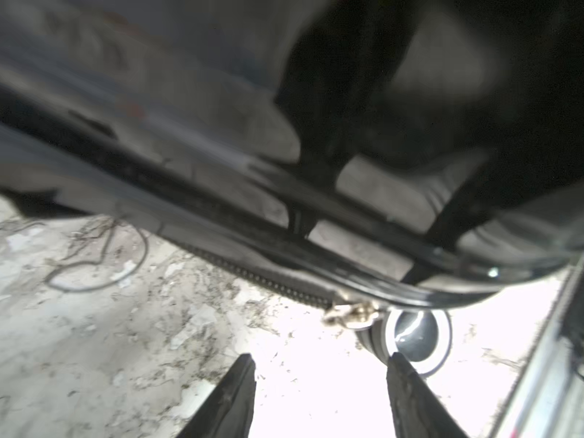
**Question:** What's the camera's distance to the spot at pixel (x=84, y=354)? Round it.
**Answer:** 15 centimetres

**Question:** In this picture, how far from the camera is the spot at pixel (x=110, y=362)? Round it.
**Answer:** 16 centimetres

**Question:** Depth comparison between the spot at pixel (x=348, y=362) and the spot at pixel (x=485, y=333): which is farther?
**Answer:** The spot at pixel (x=485, y=333)

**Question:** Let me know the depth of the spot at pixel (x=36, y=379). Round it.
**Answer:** 15 centimetres

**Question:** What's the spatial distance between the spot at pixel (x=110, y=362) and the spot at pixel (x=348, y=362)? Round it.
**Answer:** 15 centimetres

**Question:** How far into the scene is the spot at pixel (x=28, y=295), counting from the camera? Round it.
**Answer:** 16 centimetres

